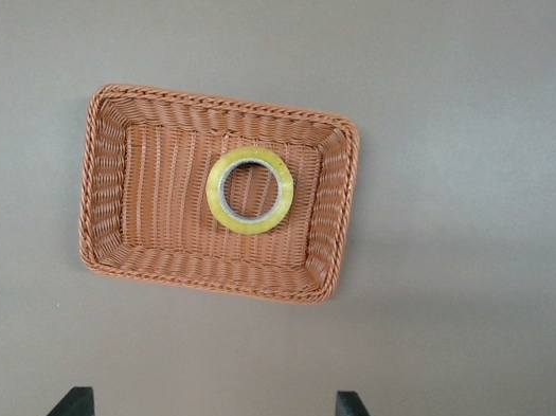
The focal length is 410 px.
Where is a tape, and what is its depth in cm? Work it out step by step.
Pixel: (251, 225)
Endpoints: (205, 190), (293, 190)
Apparent size = 293 - 205 = 88 px
Physical size ~ 11.8 cm
Distance from the camera = focal length * physical size / apparent size = 410 * 11.8 / 88 = 55.0 cm
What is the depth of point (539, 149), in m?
0.570
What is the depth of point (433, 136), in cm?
57.0
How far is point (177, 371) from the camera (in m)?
0.634
